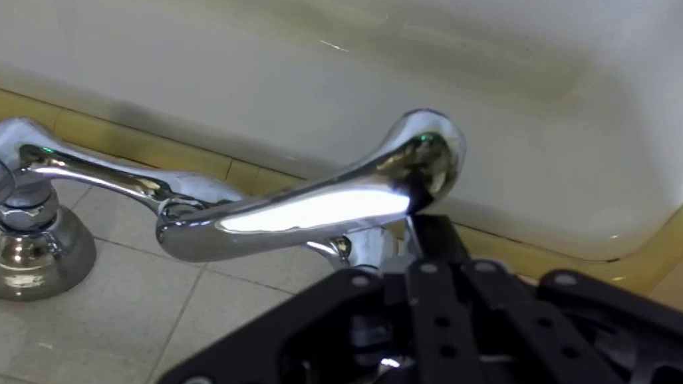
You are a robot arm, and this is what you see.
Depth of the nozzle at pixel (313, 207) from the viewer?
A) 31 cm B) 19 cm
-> B
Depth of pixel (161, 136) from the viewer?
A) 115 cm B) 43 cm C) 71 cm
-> B
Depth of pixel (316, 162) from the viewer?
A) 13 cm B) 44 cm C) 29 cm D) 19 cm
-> B
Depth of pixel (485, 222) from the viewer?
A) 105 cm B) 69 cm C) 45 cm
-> C
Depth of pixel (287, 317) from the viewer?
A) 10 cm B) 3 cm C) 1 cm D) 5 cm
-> A
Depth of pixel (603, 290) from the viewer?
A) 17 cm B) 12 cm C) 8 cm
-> B
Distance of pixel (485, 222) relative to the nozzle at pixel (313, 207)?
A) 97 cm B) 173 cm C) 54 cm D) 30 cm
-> D
